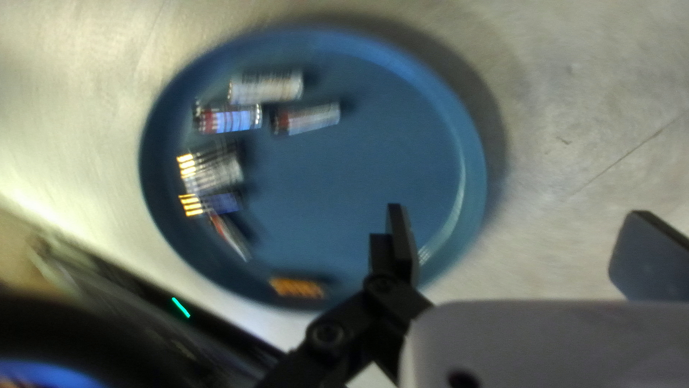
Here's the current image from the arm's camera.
The range from the camera to the orange battery near (x=299, y=287) is 0.34 m.
Measured from the camera, the white battery near (x=265, y=88) is 0.24 m away.
The real width of the white battery near (x=265, y=88) is roughly 0.02 m.
The true length of the white battery near (x=265, y=88), not its pixel size, is 0.05 m.
